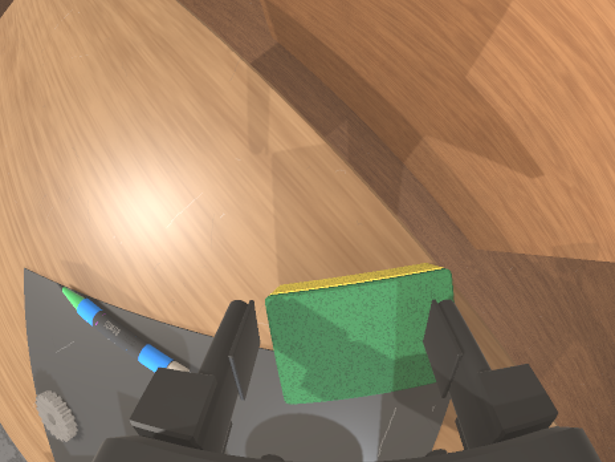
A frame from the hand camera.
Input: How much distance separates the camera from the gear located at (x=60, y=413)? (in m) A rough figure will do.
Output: 0.18 metres
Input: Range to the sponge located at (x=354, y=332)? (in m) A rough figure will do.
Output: 0.13 metres
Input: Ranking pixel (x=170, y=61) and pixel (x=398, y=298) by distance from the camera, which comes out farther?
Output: Pixel (x=170, y=61)
